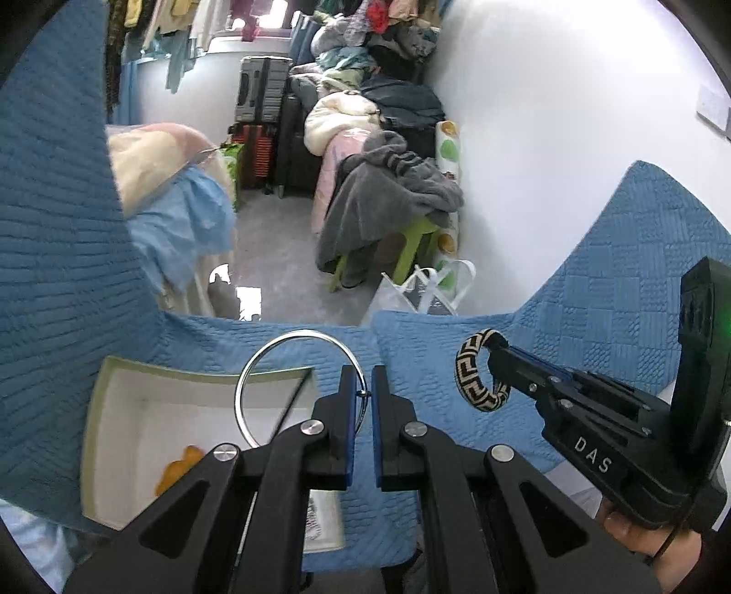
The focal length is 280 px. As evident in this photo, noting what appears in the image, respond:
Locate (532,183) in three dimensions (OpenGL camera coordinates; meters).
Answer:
(0.483, 0.333, -0.641)

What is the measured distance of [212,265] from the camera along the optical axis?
824 mm

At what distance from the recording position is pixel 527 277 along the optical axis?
2.241 feet

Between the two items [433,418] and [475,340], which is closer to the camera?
[475,340]

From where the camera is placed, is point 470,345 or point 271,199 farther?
point 271,199

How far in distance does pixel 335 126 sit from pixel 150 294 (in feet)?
3.320

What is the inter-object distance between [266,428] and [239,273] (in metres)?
0.900

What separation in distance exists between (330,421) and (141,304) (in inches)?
14.23

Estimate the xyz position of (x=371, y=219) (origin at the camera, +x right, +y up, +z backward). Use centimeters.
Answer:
(2.8, 23.9, -79.7)

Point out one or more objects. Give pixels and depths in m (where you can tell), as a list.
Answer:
- blue quilted cover (453, 346)
- thin silver bangle (256, 366)
- grey floor (283, 256): 1.202 m
- woven bangle (471, 370)
- white bag (425, 293): 0.647 m
- open white box (137, 411): 0.254 m

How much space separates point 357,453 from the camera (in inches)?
12.46

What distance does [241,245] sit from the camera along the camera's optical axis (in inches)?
46.88

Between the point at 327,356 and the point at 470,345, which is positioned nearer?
the point at 470,345

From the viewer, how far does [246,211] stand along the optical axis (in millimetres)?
1387

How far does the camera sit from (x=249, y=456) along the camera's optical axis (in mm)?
70

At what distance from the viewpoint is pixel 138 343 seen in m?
0.284

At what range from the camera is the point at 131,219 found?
304 millimetres

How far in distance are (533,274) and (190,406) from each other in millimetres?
806
